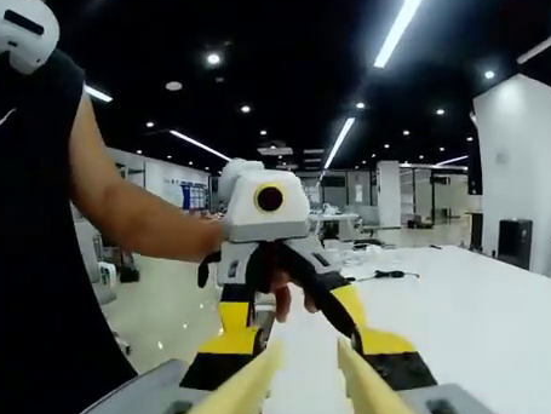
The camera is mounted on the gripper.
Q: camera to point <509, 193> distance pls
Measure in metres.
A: about 2.00 m
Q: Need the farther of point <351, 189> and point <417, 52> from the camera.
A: point <351, 189>
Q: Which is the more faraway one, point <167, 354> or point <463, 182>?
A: point <463, 182>
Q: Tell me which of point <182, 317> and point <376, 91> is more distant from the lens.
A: point <376, 91>
